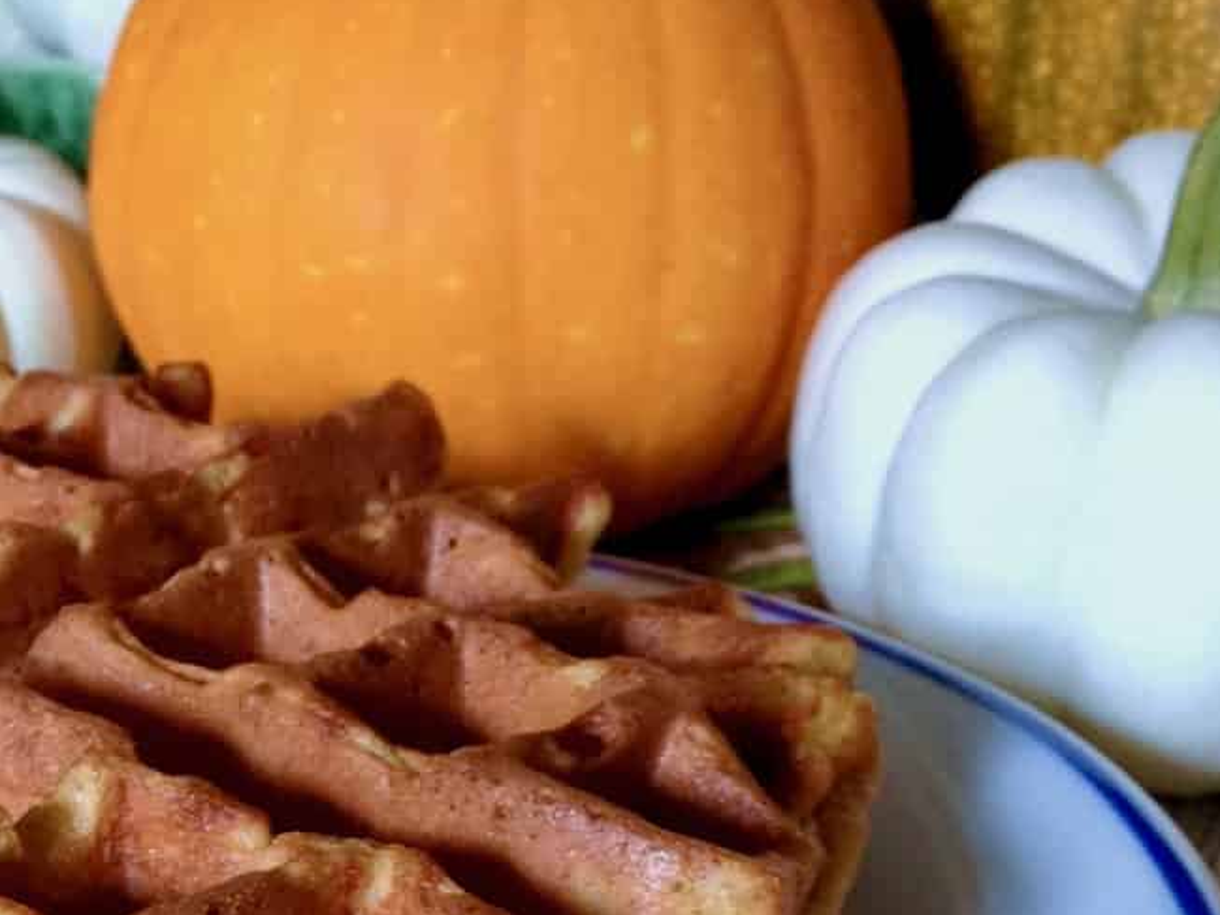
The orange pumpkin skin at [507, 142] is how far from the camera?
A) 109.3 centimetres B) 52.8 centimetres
B)
